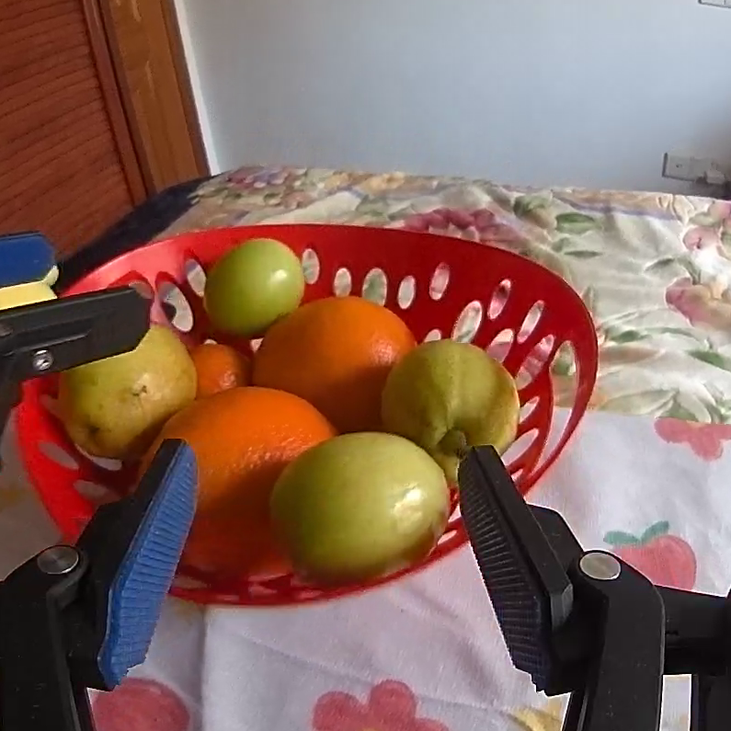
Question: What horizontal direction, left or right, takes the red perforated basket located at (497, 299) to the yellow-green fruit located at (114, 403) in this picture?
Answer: left

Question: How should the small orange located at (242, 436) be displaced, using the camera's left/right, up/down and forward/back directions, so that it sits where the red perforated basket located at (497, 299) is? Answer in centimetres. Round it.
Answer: 11 cm to the right, 5 cm up, 8 cm forward

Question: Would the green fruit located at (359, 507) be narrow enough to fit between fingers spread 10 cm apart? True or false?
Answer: true

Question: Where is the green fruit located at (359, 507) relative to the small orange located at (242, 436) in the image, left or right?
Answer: right

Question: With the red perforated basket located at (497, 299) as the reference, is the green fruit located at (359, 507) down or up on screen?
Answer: down

